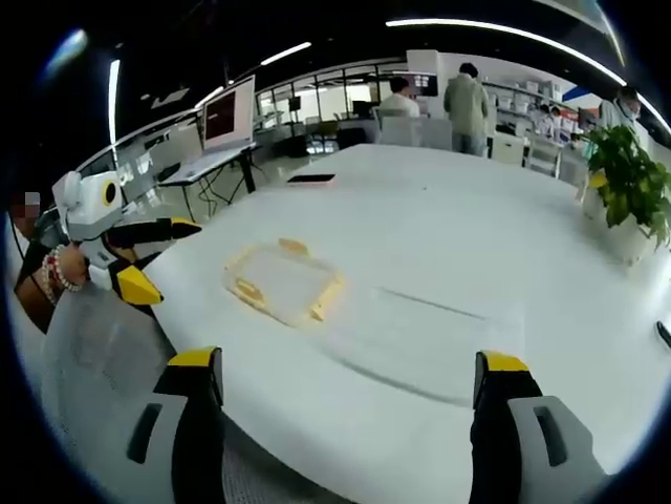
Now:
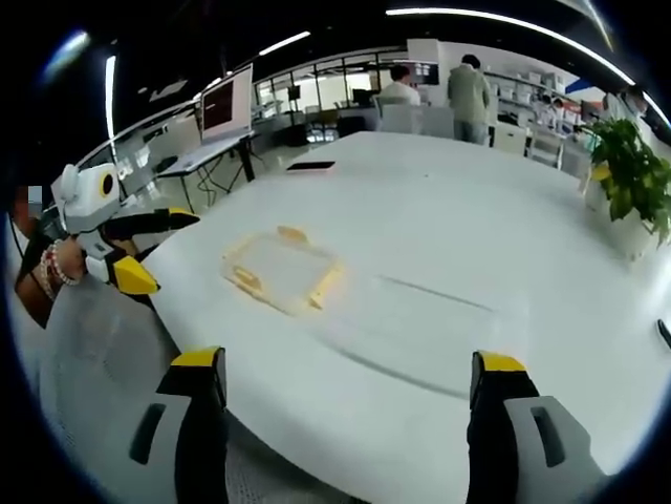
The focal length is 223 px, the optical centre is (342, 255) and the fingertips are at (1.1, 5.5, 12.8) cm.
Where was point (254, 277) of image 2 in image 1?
[255, 289]
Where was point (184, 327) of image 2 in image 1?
[185, 336]
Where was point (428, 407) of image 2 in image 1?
[430, 416]
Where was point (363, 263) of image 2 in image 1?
[363, 275]
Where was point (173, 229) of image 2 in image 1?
[175, 238]
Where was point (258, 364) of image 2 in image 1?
[258, 374]
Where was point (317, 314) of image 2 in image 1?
[318, 326]
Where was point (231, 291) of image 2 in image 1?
[233, 302]
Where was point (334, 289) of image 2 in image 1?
[334, 301]
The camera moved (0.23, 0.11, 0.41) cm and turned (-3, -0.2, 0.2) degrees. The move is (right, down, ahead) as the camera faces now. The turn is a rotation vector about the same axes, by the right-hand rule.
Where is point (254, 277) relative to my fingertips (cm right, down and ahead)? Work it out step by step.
In image 1: (255, 289)
Lens distortion: small
Corrected for the turn = (255, 289) rotated by (3, 0.2, -0.2) degrees = (257, 277)
Disparity in x = 257 − 254 = 3 px, too small to triangulate
Depth ≈ 25.8 cm
Right of the camera ≈ -10.8 cm
Down from the camera ≈ 2.8 cm
From the fingertips = (right, down, depth) − fingertips = (-10.8, 2.8, 25.8) − (1.1, 5.5, 12.8) = (-11.9, -2.7, 13.0) cm
If I closed now, would that point be between the fingertips? no
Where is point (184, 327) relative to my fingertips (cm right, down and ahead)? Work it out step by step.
In image 1: (185, 336)
Lens distortion: too large to triangulate
Depth ≈ 24.0 cm
Right of the camera ≈ -22.0 cm
Down from the camera ≈ 10.0 cm
From the fingertips = (right, down, depth) − fingertips = (-22.0, 10.0, 24.0) − (1.1, 5.5, 12.8) = (-23.1, 4.5, 11.2) cm
If I closed now, would that point be between the fingertips? no
